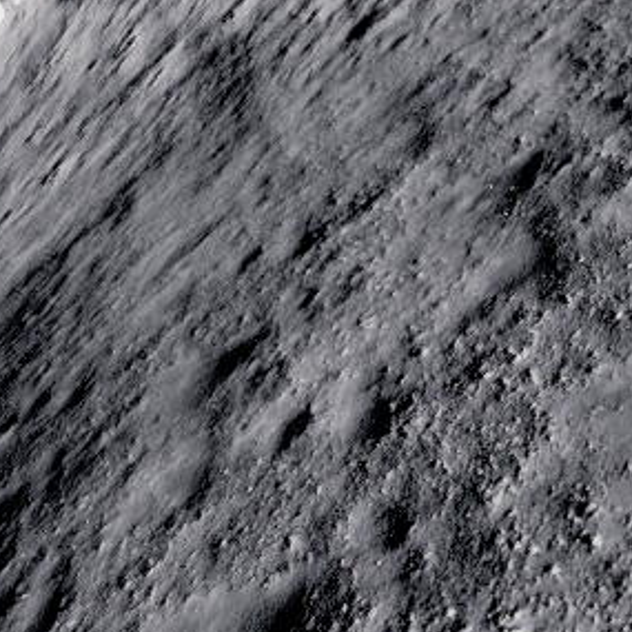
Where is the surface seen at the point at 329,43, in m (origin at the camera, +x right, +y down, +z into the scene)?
(0.28, -5.41, 15.97)

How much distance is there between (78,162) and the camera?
798 inches

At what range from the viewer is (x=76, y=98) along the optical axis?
976 inches

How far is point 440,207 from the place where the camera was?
9.06m

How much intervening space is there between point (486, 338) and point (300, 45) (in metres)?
11.8

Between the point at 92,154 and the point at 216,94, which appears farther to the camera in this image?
the point at 92,154

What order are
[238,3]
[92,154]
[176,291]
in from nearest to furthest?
1. [176,291]
2. [92,154]
3. [238,3]

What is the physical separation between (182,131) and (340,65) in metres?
4.23

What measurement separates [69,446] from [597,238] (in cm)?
713

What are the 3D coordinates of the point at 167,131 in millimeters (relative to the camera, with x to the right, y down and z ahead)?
(-3469, -4115, 17781)

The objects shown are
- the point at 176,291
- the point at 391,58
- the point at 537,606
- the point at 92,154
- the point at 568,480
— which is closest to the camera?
the point at 537,606

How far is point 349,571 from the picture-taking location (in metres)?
5.52

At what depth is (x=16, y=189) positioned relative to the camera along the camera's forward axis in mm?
22201

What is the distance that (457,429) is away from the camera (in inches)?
240

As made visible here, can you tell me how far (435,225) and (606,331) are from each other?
3.16 meters

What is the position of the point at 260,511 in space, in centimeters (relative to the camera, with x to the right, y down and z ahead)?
(-54, 190, 663)

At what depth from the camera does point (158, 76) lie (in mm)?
21124

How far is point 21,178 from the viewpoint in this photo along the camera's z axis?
22.7 metres

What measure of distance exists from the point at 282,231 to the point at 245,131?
485 centimetres

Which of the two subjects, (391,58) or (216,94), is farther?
(216,94)

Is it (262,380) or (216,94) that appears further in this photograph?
(216,94)

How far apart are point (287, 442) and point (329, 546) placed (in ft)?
5.19

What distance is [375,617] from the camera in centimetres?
504
